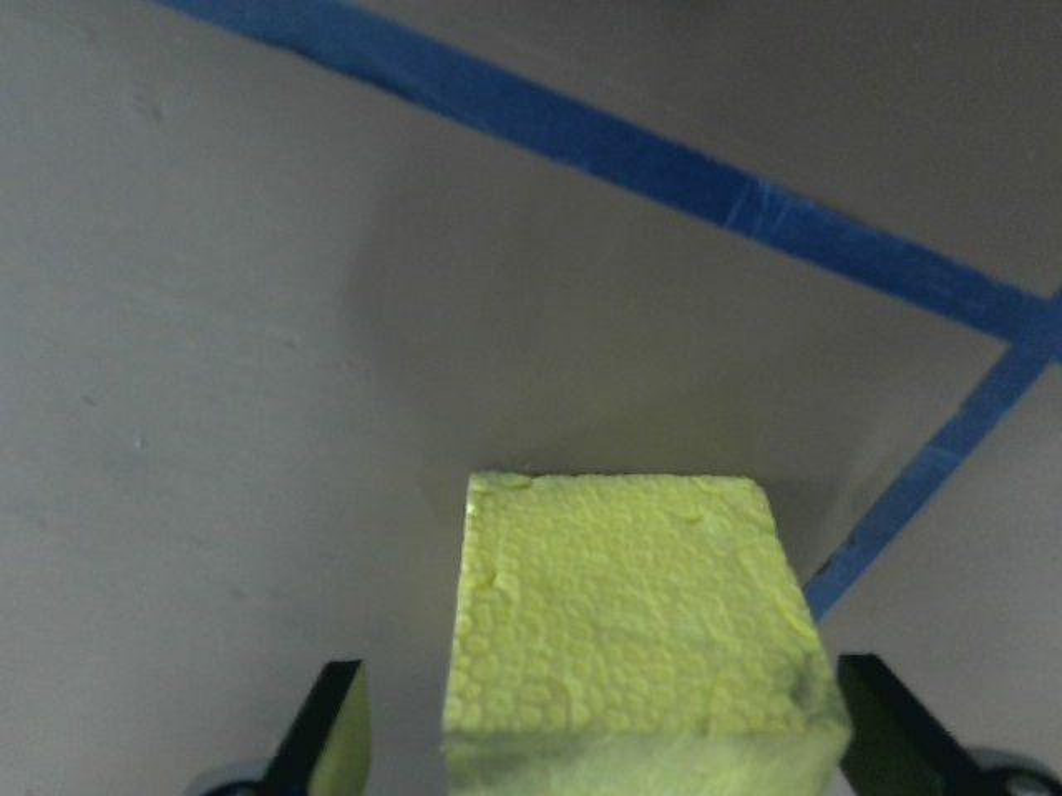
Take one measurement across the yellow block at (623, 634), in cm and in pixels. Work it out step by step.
Actual size ≈ 5.8 cm
Edges: (455, 634), (815, 634)
Size in pixels = 815 - 455 = 360 px
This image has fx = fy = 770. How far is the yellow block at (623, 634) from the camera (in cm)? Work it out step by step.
Depth = focal length · actual size / size in pixels = 770 · 5.8 / 360 = 12.4 cm
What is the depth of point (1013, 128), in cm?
12.1
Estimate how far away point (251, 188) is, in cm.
12.4
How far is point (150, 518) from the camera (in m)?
0.161
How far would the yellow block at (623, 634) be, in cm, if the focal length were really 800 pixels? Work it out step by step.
Depth = focal length · actual size / size in pixels = 800 · 5.8 / 360 = 12.9 cm
